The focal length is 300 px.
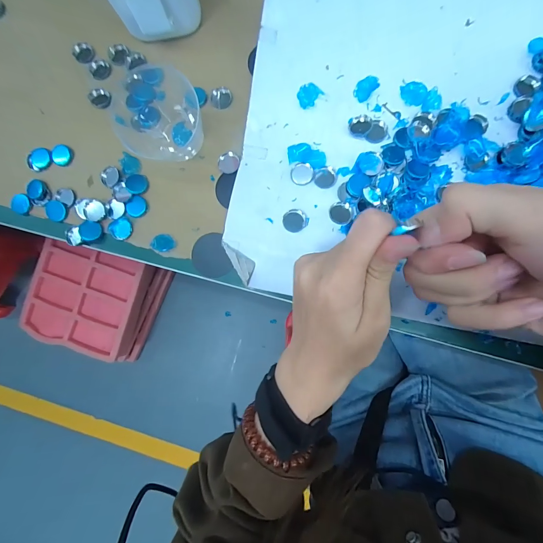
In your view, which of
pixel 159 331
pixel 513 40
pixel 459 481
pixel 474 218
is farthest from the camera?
pixel 159 331

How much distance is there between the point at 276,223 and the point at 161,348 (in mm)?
954

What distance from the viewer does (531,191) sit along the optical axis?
11.4 cm

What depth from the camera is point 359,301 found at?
146 mm

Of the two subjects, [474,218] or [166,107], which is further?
[166,107]

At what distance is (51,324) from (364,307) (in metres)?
0.977

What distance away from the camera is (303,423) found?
0.194 metres

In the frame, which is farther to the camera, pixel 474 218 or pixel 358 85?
pixel 358 85

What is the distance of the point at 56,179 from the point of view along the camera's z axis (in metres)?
0.266

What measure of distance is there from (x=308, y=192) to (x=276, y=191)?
2.7 centimetres

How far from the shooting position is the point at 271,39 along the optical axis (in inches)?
9.20

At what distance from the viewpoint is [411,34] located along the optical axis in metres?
0.241

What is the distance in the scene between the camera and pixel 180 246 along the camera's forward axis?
0.253m

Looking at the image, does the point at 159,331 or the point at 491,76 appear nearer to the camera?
the point at 491,76

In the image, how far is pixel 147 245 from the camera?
0.843 feet

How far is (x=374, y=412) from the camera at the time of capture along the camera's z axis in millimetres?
359

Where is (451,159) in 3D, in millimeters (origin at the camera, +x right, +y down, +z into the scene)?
(146, -91, 240)

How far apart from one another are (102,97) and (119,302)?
67.7 cm

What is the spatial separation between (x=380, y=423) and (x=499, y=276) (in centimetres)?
28.2

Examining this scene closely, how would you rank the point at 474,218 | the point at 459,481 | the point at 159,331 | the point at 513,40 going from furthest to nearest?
the point at 159,331 → the point at 459,481 → the point at 513,40 → the point at 474,218

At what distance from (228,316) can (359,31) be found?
884 mm

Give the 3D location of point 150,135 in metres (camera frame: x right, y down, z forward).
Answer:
(-0.105, -0.118, 0.254)

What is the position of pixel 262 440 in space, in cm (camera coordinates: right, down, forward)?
(-0.6, 12.0, 21.1)
